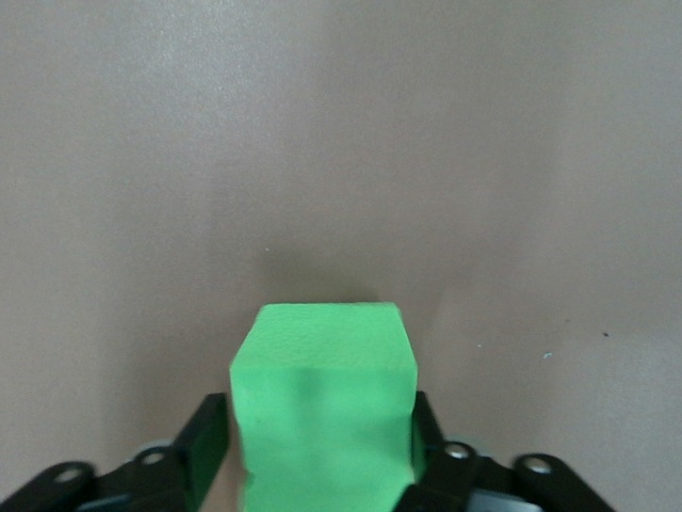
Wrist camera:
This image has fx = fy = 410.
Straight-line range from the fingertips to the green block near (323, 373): 0.050m.
